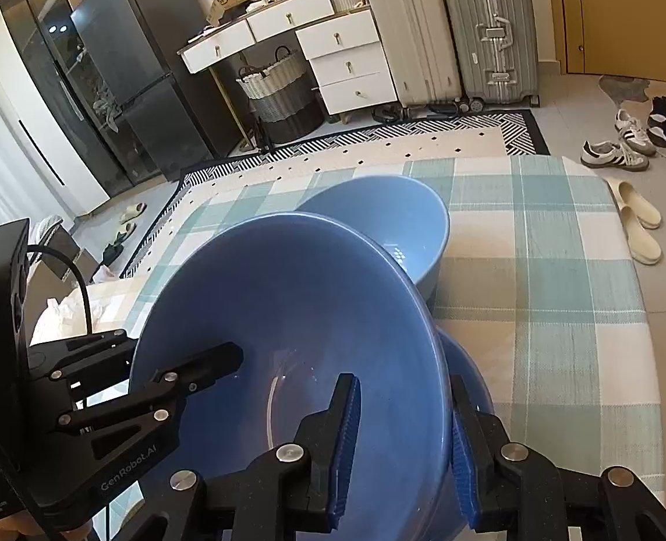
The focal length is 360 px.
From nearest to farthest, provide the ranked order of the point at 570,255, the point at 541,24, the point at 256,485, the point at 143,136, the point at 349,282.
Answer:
the point at 256,485
the point at 349,282
the point at 570,255
the point at 541,24
the point at 143,136

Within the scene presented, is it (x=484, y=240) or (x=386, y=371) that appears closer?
(x=386, y=371)

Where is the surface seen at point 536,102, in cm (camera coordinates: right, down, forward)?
(93.0, -83.6, 137.8)

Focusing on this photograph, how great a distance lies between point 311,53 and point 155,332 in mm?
1755

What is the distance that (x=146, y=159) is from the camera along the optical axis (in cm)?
240.1

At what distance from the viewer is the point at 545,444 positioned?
22.1 cm

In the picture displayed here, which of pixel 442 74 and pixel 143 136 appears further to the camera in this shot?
pixel 143 136

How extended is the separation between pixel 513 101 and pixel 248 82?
1.364m

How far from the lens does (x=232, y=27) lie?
4.783 feet

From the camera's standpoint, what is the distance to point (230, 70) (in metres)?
1.931

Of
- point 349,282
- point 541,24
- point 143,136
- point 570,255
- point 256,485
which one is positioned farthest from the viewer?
point 143,136

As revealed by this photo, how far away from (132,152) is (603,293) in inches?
116.43

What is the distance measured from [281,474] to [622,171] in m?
1.415

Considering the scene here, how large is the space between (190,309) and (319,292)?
6.4cm

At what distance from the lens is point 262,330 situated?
17.9 centimetres

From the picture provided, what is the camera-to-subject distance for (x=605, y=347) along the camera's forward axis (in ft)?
0.804

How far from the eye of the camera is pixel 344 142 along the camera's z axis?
67.11 inches

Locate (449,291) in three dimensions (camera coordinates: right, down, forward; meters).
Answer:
(0.119, 0.021, 0.353)

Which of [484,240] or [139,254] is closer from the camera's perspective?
[484,240]

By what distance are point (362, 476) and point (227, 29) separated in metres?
1.965

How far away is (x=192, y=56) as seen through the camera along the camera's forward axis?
1.624m

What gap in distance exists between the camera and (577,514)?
0.049 m

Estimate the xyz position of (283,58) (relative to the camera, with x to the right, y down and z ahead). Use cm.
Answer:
(-32.4, -117.2, 173.0)
